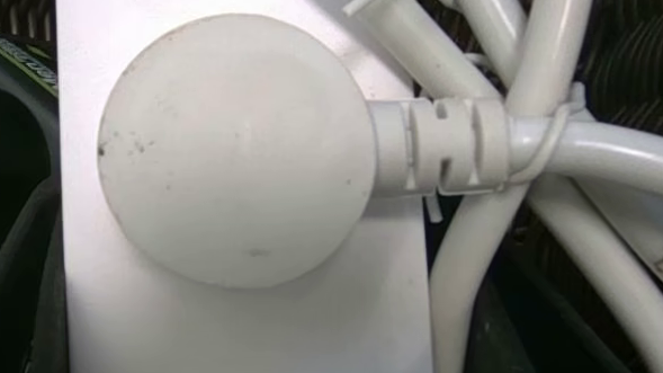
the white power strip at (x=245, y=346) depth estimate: 10.0 cm
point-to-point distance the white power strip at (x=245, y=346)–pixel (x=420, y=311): 2.5 cm
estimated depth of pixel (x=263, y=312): 10.1 cm
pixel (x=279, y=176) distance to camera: 8.6 cm
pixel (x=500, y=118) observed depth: 9.6 cm
